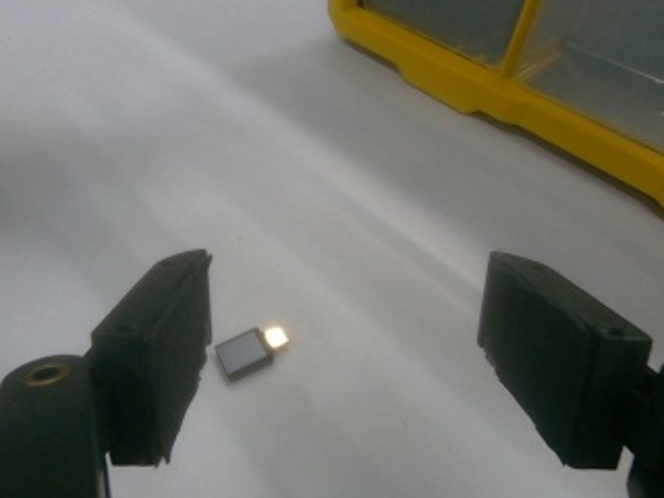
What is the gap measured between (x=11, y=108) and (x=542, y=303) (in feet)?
1.021

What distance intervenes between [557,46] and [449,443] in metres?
0.201

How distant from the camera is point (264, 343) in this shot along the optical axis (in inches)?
6.78

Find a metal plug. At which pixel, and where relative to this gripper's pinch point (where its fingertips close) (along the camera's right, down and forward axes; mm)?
[250,351], offset (-33, 30, 56)

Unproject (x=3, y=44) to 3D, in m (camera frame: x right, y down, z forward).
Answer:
(-0.238, -0.148, 0.309)

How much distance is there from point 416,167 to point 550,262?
82 mm

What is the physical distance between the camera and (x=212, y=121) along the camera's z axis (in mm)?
264

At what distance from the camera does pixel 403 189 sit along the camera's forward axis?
0.236m

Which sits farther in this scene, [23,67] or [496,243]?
[23,67]

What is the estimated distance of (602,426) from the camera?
66 mm

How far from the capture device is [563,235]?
0.222 metres

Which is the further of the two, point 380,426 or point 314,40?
point 314,40

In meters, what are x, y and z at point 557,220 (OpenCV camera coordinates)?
(0.110, -0.014, 0.227)

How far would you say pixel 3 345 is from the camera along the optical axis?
167mm

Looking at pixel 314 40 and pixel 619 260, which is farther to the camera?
pixel 314 40

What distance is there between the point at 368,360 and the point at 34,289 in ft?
0.472

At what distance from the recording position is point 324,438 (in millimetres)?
156

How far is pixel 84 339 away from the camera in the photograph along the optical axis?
0.561ft
